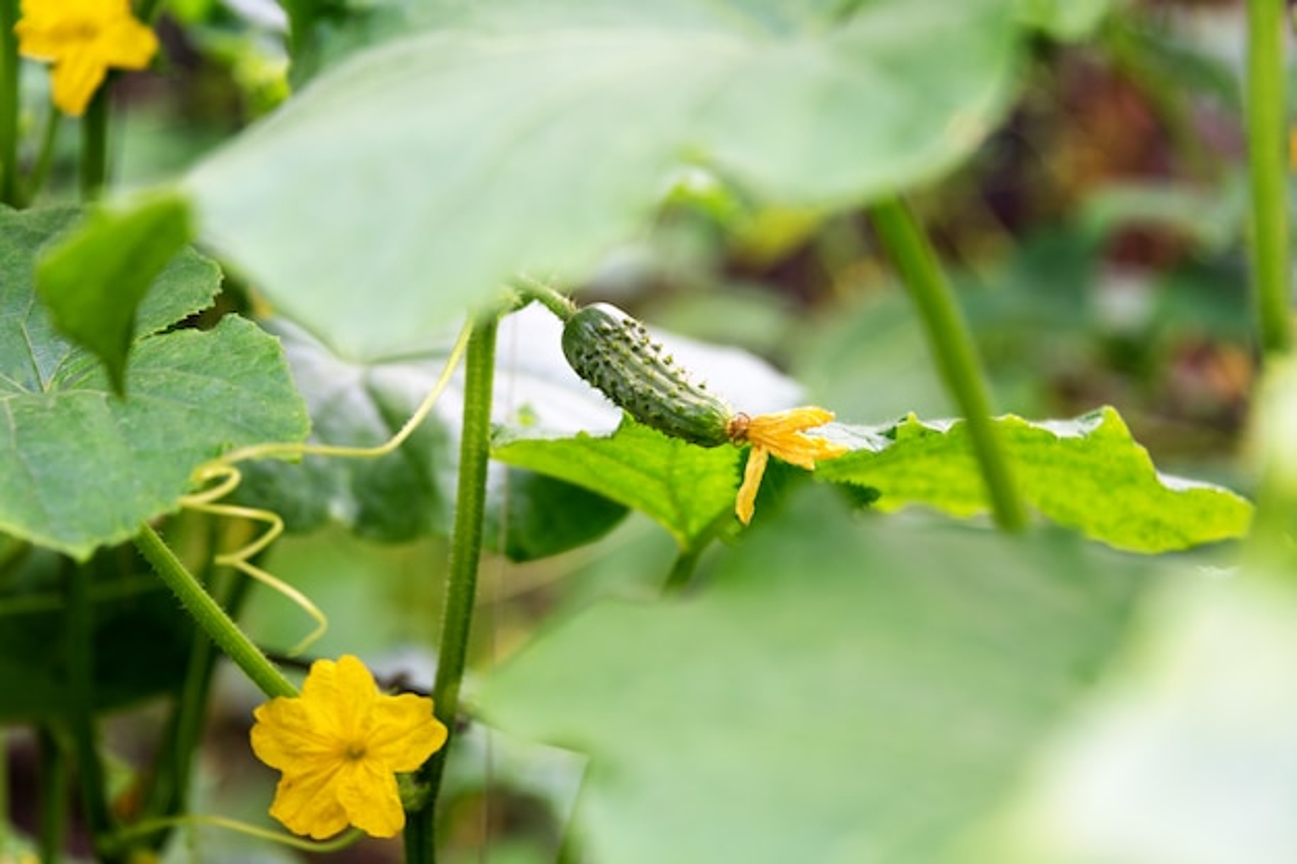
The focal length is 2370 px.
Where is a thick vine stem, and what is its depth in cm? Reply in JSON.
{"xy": [949, 353], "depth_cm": 45.8}
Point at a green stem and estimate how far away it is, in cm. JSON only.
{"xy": [460, 568], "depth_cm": 54.6}
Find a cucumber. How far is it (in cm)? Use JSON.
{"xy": [643, 376], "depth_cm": 55.1}
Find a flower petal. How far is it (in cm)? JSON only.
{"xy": [794, 436], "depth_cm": 54.6}
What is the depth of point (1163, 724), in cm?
36.4
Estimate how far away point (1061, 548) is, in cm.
44.1
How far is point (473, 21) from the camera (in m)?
0.474
